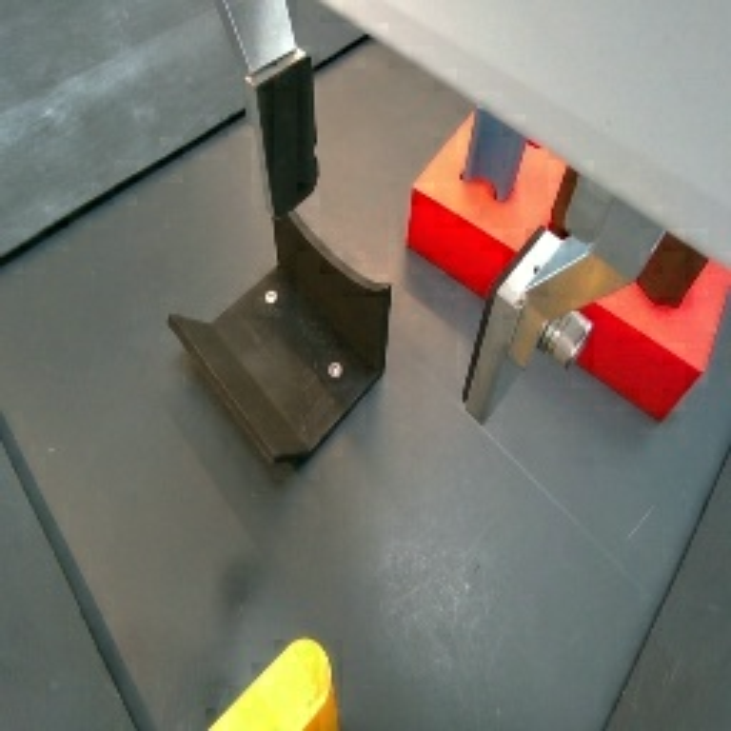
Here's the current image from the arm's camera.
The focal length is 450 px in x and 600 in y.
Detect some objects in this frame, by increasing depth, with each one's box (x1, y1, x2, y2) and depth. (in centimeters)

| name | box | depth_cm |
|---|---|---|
| red block | [408, 120, 731, 420] | 31.0 |
| black metal bracket | [168, 214, 391, 463] | 34.7 |
| blue-gray plastic piece | [463, 109, 525, 203] | 34.9 |

